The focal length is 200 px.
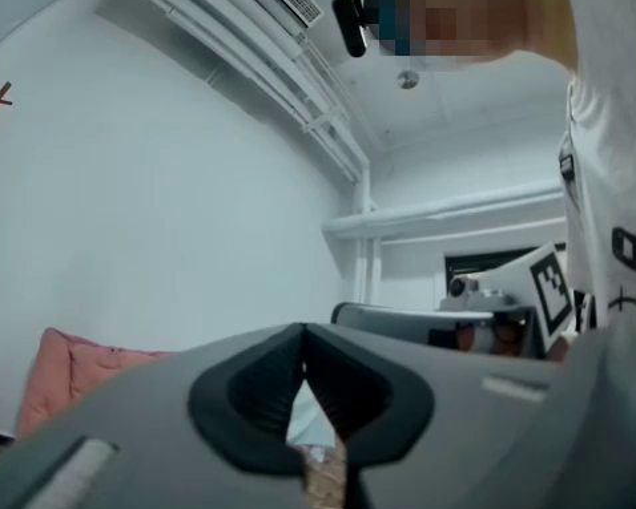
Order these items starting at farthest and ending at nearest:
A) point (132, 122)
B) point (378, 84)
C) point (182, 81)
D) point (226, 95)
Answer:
point (378, 84), point (226, 95), point (182, 81), point (132, 122)

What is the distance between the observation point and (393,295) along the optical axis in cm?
227.5

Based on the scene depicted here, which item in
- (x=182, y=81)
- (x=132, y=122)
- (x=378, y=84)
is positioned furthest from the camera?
(x=378, y=84)

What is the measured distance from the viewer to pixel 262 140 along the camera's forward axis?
164.6cm

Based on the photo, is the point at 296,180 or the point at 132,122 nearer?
the point at 132,122

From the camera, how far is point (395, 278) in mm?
2304

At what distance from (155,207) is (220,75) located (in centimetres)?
135.1

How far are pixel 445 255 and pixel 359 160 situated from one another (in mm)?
1448

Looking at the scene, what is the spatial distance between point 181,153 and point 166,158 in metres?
0.114

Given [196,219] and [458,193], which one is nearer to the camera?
[196,219]

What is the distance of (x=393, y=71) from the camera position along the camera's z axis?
4.893 ft

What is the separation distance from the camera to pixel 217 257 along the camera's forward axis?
4.311ft

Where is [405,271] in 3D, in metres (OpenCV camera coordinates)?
(1.005, 0.211, 2.264)

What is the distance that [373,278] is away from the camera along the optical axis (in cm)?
224.4

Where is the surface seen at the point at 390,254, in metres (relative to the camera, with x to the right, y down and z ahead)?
(0.879, 0.010, 2.395)

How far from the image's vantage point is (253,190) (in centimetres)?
157.2

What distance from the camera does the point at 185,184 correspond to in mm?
1108

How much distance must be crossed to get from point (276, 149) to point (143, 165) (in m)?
1.232

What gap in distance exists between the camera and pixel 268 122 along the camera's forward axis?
1687 mm

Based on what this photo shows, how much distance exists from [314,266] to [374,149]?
171.5 cm

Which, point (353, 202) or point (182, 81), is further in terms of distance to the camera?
point (353, 202)

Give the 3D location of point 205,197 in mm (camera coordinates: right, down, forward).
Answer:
(-787, -391, 1231)

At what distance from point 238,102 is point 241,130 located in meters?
0.302
